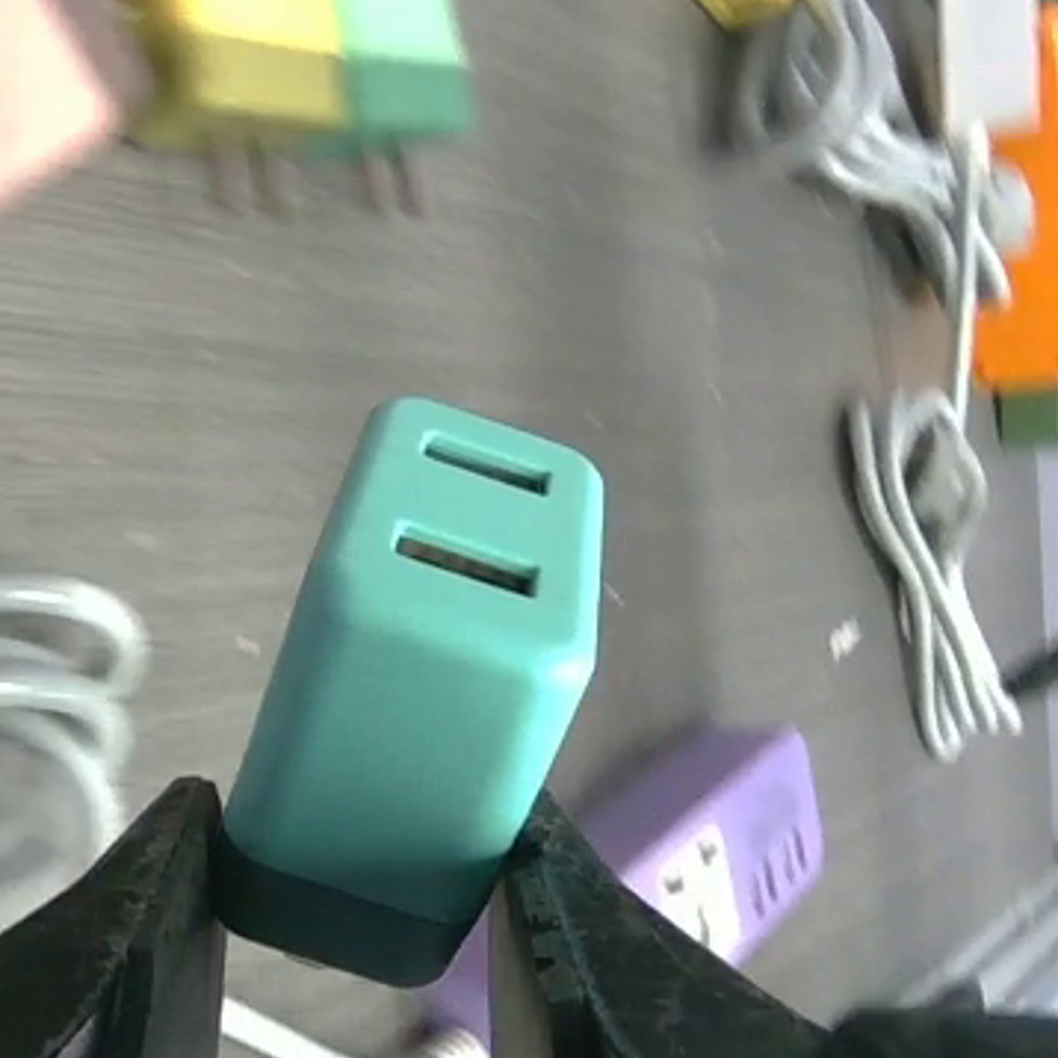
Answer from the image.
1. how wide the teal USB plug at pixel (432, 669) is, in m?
Somewhere near 0.024 m.
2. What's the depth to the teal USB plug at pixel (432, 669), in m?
0.104 m from the camera.
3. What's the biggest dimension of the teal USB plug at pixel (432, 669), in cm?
Roughly 5.5 cm at its longest.
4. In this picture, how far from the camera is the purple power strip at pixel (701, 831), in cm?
I'd say 34.5 cm.
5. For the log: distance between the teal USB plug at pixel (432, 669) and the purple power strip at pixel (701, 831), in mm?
Somewhere around 259 mm.
